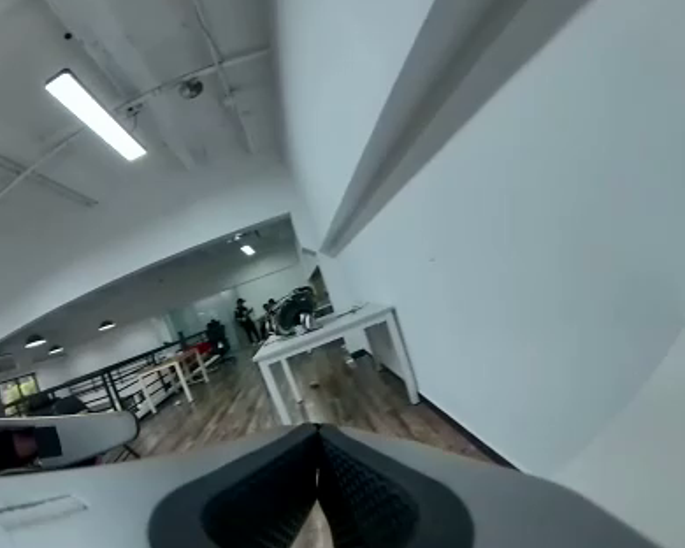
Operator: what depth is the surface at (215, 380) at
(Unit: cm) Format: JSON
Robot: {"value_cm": 463}
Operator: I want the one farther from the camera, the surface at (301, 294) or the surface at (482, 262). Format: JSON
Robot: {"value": "surface at (301, 294)"}
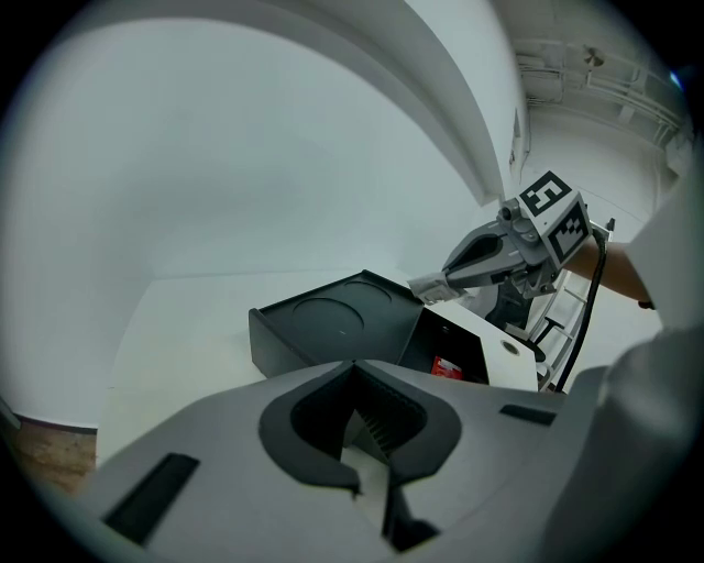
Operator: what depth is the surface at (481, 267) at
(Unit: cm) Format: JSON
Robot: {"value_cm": 17}
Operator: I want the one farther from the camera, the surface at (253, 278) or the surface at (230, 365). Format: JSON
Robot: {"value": "surface at (253, 278)"}
